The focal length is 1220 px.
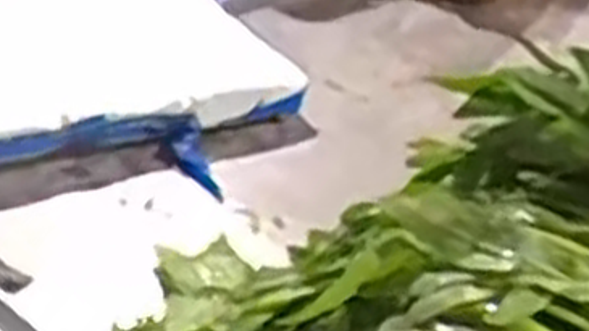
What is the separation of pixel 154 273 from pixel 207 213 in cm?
13.5

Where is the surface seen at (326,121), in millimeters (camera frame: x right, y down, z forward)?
(40, -54, 1524)

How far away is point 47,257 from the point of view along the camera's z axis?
3.867ft

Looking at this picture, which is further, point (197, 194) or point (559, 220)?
point (197, 194)

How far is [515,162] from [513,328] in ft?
0.785

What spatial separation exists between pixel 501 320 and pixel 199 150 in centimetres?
66.2

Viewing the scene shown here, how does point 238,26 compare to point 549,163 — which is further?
point 238,26

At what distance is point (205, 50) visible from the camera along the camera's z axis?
1658 mm

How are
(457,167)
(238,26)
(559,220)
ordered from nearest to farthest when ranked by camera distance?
1. (559,220)
2. (457,167)
3. (238,26)

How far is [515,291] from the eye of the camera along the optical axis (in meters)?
0.780

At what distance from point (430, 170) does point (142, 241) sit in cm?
32.2

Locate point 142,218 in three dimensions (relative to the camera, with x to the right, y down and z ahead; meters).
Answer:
(-0.155, 0.054, 1.242)

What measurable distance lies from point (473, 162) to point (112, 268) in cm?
37.8

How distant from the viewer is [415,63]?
1.742 m

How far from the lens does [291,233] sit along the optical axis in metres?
1.300

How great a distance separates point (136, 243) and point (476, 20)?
33.72 inches

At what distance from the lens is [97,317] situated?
1105 mm

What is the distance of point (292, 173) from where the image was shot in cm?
137.5

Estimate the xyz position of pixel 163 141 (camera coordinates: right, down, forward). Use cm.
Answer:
(-14.6, -2.7, 136.4)

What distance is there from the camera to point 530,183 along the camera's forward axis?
921mm

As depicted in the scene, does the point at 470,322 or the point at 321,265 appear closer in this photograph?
the point at 470,322

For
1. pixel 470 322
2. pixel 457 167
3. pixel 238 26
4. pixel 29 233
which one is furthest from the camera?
pixel 238 26

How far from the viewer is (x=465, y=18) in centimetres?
188.8
